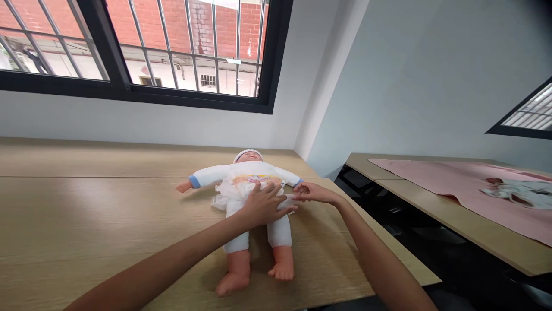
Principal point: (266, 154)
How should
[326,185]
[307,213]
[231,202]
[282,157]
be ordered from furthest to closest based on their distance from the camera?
[282,157], [326,185], [307,213], [231,202]

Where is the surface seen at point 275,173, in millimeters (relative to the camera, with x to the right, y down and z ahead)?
(28, 80, 440)

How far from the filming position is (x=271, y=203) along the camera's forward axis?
1.021 ft

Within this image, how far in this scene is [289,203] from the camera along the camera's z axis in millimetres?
418

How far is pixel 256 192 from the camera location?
0.331 m

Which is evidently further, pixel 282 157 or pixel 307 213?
pixel 282 157

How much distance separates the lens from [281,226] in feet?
0.993

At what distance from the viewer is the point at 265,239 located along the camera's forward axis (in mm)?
316

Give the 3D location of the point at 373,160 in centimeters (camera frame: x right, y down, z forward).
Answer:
(74.8, 4.7, 96.2)

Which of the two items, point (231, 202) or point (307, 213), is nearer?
point (231, 202)

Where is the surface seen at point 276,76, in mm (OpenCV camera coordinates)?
(45, -509, 672)

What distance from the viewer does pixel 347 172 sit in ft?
3.523

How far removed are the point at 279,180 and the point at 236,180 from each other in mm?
128

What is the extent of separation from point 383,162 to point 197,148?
1242 millimetres

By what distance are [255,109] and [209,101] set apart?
0.930 feet

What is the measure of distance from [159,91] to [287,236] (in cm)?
102.0

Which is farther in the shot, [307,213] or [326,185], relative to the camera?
[326,185]

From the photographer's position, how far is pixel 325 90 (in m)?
0.625

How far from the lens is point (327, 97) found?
1.993ft

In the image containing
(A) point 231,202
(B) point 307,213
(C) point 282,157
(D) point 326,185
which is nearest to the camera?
(A) point 231,202

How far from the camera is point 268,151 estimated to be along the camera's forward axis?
2.961 feet

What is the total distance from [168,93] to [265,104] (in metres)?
0.535

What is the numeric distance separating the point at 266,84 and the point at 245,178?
2.138ft
